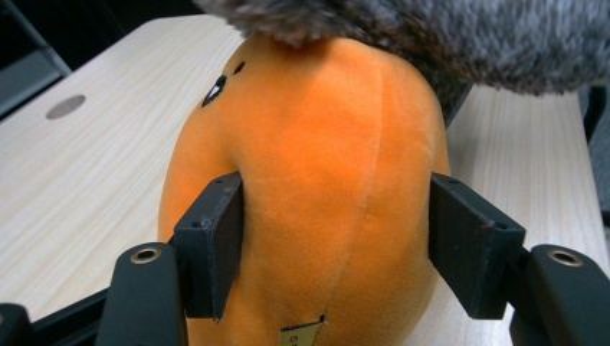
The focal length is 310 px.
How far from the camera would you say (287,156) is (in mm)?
80

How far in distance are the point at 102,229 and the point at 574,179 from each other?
309 millimetres

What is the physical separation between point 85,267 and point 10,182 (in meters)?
0.17

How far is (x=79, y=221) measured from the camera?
241mm

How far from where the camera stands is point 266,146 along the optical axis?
0.09 m

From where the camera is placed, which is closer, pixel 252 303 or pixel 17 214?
pixel 252 303

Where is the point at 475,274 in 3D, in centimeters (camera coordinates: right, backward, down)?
(3.8, -7.0, 2.3)

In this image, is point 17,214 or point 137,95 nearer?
point 17,214

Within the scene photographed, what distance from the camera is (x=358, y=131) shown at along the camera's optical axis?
0.07 metres

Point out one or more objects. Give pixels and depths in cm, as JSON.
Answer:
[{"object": "orange plush", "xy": [317, 179], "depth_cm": 8.6}]

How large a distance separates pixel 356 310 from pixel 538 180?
0.16 meters

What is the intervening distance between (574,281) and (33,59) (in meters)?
2.22

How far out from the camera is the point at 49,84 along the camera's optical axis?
1694 millimetres

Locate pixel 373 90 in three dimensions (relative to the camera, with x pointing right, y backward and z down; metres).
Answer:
(0.016, -0.075, -0.020)

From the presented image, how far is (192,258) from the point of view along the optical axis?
0.214ft

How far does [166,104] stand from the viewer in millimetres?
333

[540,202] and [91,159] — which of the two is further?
[91,159]

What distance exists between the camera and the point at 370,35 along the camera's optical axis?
9.8 cm
